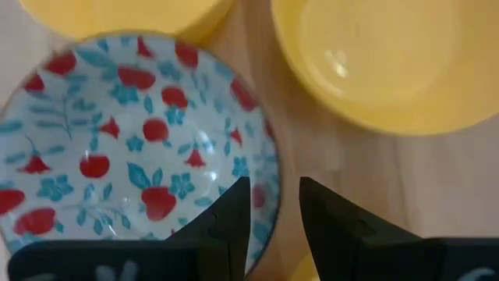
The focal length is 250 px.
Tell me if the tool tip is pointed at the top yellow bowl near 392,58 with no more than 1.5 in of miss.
no
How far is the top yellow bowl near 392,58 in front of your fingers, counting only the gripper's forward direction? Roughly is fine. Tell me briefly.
I'd say 2 in.
